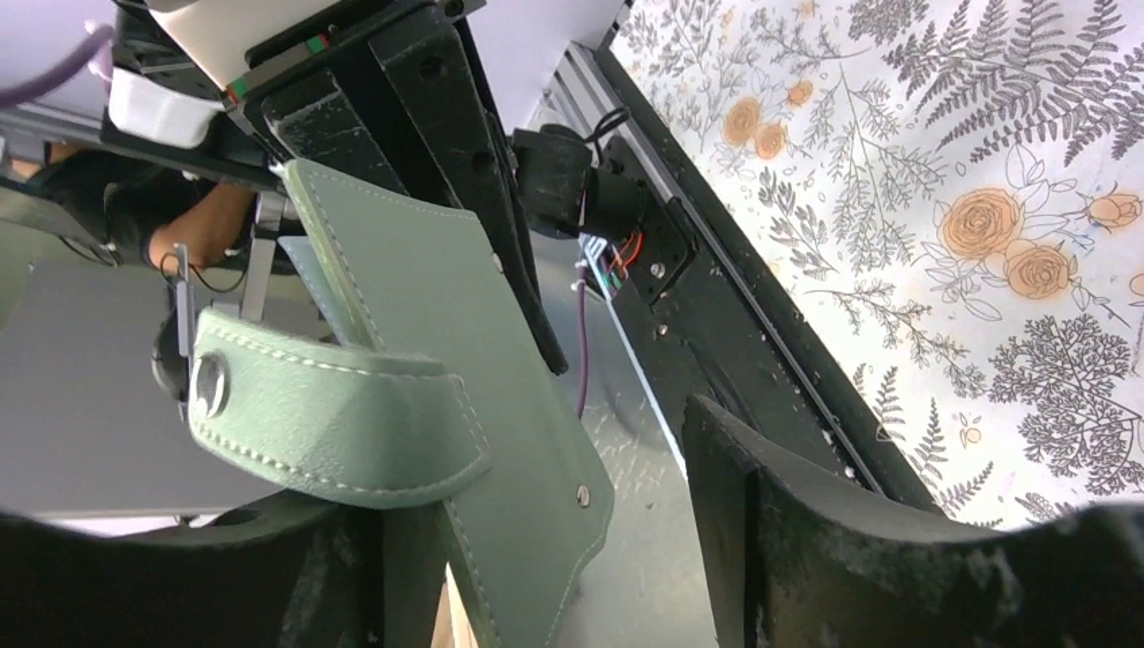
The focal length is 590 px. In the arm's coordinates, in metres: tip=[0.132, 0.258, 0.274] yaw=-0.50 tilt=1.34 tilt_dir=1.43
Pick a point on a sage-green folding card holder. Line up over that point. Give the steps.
Sage-green folding card holder: at (414, 417)
Going straight down, the gripper lands at: (1022, 444)
Gap right in the image ≈ 0.045 m (as if seen from straight overhead; perspective puts the point's pixel left of the landing spot)
Gap up in the image ≈ -0.013 m (as if seen from straight overhead; perspective puts the point's pixel above the landing spot)
Image right, in the arm's axes = (cos(yaw), sin(yaw)) = (cos(-0.50), sin(-0.50)) = (0.878, -0.479)
Image up, in the arm's axes = (-sin(yaw), cos(yaw)) = (0.479, 0.878)
Move = gap right * image right + gap up * image up = 0.045 * (0.878, -0.479) + (-0.013) * (0.479, 0.878) = (0.033, -0.033) m
New position = tip + move = (0.132, 0.258) + (0.033, -0.033) = (0.165, 0.225) m
Length of the move = sqrt(0.033^2 + (-0.033)^2) = 0.047 m
Lined up before moving (within 0.02 m)? 0.047 >= 0.02, so no
